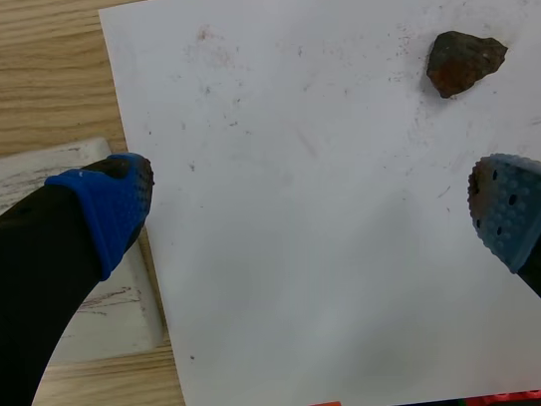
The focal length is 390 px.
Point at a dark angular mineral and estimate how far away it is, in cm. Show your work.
Pixel: (461, 59)
Edges: (429, 77), (491, 38)
Size in the image = sqrt((491 - 429)**2 + (77 - 38)**2) = 73 px
Actual size ~ 2.7 cm
Depth = focal length * actual size / size in the image = 390 * 2.7 / 73 = 14.4 cm
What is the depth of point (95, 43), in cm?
16.6
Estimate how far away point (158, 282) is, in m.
0.19
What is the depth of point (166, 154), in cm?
17.5
